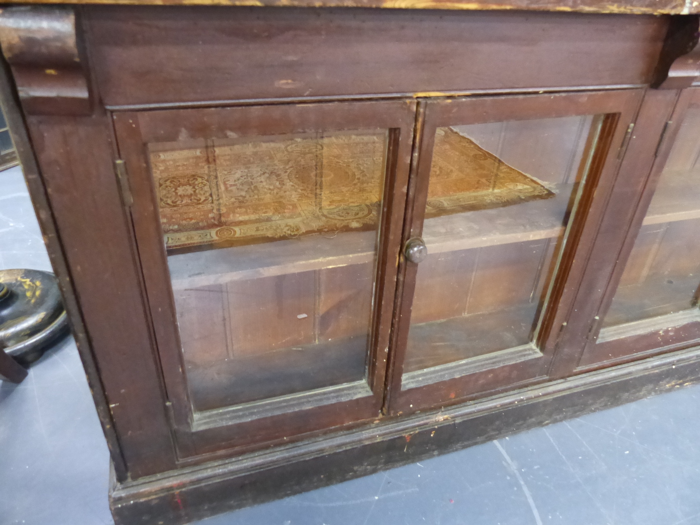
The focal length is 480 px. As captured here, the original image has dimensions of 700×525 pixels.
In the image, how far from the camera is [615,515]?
1.04 metres

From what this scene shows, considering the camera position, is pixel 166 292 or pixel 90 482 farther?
pixel 90 482

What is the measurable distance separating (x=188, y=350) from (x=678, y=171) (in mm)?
1180

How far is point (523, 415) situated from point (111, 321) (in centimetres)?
95

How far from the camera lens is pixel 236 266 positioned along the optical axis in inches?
34.5

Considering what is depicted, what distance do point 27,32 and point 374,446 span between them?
0.94 m

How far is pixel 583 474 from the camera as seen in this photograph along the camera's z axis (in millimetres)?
1127

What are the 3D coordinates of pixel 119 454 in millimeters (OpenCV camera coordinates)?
(-420, 349, 882)

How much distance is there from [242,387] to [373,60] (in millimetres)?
676

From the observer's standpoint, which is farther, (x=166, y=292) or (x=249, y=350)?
(x=249, y=350)

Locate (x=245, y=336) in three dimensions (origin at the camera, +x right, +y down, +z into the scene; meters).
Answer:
(-0.24, 0.17, 1.10)

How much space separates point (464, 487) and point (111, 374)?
2.57 ft

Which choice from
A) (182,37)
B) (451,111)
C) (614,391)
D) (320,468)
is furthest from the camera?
(614,391)

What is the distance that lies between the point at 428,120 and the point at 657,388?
42.9 inches

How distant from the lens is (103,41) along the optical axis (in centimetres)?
55

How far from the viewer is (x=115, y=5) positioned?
0.54 m

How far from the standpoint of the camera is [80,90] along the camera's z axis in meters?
0.55

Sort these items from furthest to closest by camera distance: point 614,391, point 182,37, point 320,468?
point 614,391
point 320,468
point 182,37

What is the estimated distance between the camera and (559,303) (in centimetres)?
105

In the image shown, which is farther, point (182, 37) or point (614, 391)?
point (614, 391)

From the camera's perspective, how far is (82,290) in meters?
0.70

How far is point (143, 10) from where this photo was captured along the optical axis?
1.81ft

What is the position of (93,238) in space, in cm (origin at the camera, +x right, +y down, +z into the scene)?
(-35, -3, 67)
